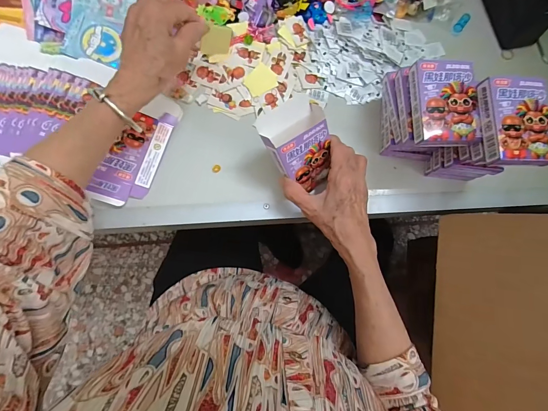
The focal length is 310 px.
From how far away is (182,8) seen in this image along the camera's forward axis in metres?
0.341

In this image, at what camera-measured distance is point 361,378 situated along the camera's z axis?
303mm

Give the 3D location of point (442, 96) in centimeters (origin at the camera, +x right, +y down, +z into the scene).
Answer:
(18.1, -11.7, 31.7)

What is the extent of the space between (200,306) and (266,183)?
0.182m

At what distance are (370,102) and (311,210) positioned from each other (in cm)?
20.2

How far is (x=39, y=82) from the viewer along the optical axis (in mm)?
399

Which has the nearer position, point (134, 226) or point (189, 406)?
point (189, 406)

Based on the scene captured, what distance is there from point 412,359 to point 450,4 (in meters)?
0.518

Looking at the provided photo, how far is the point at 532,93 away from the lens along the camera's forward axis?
0.298 meters

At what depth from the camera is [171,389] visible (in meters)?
0.222

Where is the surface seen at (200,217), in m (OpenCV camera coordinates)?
(-0.094, 0.016, 0.413)

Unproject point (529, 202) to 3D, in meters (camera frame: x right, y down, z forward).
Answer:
(0.384, -0.005, 0.436)

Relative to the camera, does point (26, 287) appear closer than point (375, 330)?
Yes

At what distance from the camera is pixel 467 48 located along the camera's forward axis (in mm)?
461

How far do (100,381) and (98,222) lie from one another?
208 mm

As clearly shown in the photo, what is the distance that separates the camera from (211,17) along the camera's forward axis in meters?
0.437

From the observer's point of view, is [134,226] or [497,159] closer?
[497,159]

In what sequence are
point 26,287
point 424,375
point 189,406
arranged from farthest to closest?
point 424,375 → point 26,287 → point 189,406

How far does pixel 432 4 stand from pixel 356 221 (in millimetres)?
370

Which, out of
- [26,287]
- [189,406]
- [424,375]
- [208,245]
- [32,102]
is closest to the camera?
[189,406]

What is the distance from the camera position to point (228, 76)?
0.432m

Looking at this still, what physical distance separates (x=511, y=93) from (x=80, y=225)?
45.2cm

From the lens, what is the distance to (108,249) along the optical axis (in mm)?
1035
